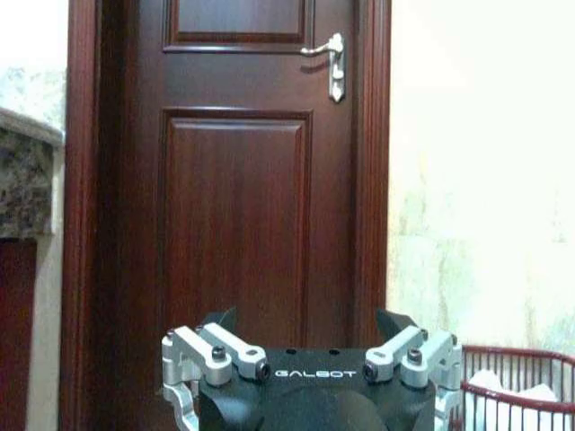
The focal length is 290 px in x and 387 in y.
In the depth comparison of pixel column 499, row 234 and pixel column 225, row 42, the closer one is pixel column 499, row 234.
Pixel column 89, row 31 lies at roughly 755 mm from the camera.
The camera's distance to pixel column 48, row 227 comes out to 731 mm.
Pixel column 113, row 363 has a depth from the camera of 830 mm.
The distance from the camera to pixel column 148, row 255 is 838 mm.
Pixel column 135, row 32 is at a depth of 856 mm.
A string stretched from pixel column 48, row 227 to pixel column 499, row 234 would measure 1110 mm.
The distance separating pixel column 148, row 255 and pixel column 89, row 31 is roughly 465 mm.
